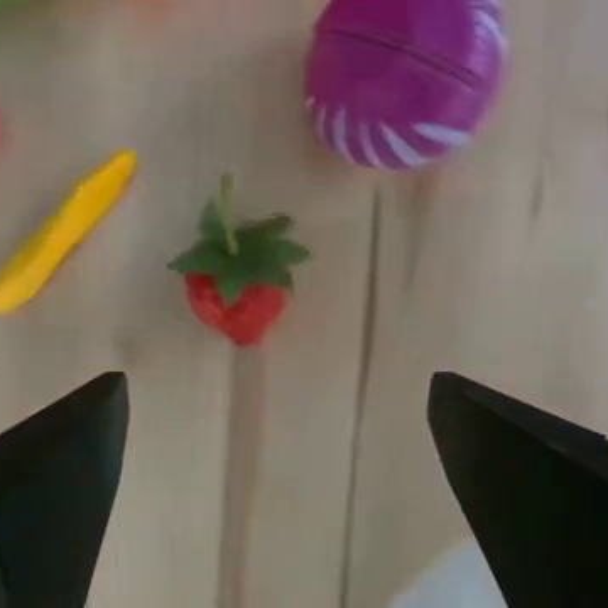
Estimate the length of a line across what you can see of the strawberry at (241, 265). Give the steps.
Physical size: about 3.2 cm
Opposite edges: (200, 238), (287, 296)
Size in pixels = sqrt((287 - 200)^2 + (296 - 238)^2) = 105 px
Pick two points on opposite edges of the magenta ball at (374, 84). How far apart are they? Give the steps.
Physical size: about 4.9 cm
Opposite edges: (306, 84), (499, 84)
Size in pixels = 499 - 306 = 193 px
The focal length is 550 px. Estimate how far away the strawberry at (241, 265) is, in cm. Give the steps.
Distance from the camera = focal length * physical size / size in pixels = 550 * 3.2 / 105 = 16.8 cm
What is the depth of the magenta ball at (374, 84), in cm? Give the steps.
Distance from the camera = focal length * physical size / size in pixels = 550 * 4.9 / 193 = 14.0 cm
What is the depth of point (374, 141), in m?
0.145
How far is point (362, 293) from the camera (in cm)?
18.6
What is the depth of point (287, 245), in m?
0.173
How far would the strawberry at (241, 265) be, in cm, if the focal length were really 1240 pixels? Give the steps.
Distance from the camera = focal length * physical size / size in pixels = 1240 * 3.2 / 105 = 37.8 cm
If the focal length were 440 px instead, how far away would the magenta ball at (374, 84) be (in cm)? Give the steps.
Distance from the camera = focal length * physical size / size in pixels = 440 * 4.9 / 193 = 11.2 cm
